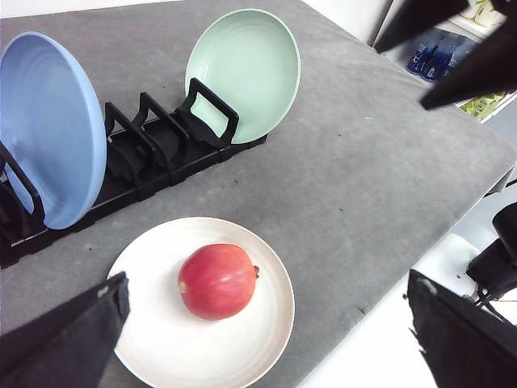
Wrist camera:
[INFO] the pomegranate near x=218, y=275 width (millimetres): 79
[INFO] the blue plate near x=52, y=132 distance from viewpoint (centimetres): 41.7
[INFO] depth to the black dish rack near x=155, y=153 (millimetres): 455
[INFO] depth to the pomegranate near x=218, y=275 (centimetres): 36.2
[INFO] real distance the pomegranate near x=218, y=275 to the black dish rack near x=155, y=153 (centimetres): 18.4
